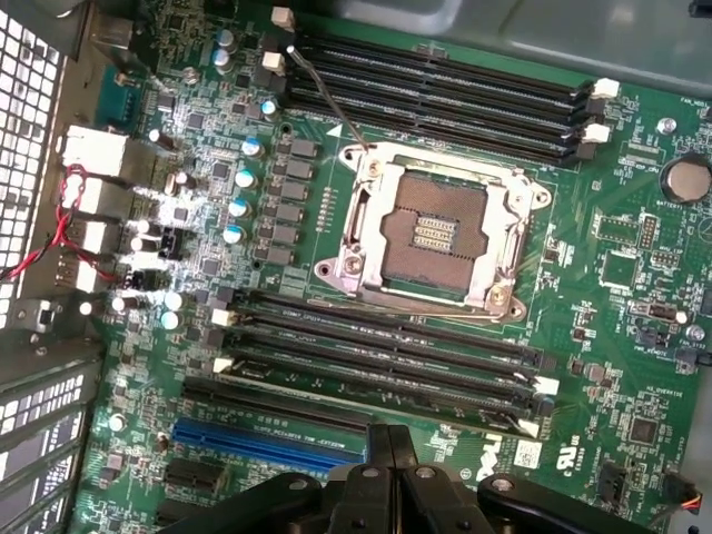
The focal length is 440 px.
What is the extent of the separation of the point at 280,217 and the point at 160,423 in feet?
0.382

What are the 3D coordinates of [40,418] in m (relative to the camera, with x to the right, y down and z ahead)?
(-0.126, 0.059, 0.174)

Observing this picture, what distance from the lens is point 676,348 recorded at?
21.1cm

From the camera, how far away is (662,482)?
0.697ft

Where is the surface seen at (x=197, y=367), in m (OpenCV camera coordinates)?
(-0.076, 0.046, 0.211)

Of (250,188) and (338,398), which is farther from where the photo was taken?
(250,188)

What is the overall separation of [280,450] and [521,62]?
0.216 meters

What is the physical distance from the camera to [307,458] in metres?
0.202

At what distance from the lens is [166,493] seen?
0.212m

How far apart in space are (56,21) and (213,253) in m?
0.108

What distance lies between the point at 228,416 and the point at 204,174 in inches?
4.66

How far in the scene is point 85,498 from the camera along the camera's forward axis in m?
0.212

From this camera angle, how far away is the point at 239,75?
8.24 inches

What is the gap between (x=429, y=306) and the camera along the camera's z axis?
21.0cm

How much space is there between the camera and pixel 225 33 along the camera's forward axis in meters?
0.202

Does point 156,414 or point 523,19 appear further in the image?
point 156,414

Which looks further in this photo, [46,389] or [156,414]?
[156,414]

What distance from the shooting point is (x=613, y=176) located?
211mm

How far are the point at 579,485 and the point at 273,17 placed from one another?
0.262 m

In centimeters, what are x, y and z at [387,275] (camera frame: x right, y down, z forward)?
(1.5, 0.2, 20.9)

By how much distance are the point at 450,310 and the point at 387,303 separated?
0.030m
